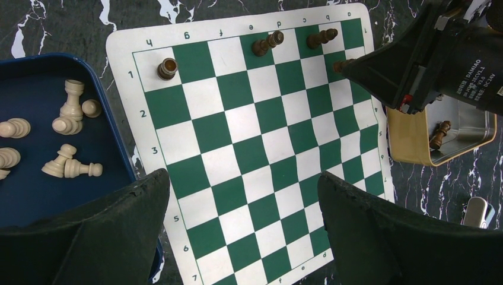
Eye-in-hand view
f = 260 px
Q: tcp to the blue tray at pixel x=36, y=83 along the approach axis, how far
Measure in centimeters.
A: 9 centimetres
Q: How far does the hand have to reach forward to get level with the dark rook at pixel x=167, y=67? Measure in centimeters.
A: 11 centimetres
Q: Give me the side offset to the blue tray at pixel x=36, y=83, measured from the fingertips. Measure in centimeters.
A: 17 centimetres to the left
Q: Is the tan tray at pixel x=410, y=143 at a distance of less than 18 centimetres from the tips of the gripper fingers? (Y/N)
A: N
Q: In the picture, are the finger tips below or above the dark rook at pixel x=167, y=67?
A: below
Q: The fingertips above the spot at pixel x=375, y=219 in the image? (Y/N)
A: Y
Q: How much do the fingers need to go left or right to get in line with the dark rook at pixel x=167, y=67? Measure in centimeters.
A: 7 centimetres to the left
